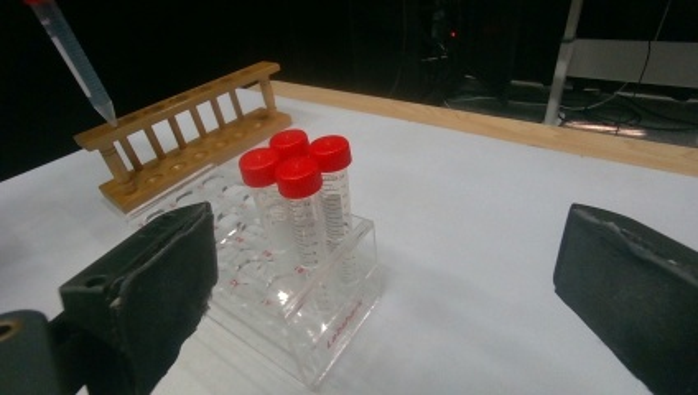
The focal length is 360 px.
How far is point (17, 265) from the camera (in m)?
0.33
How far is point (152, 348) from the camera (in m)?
0.06
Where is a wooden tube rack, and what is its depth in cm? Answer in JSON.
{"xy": [139, 183], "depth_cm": 39.4}
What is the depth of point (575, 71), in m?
1.46
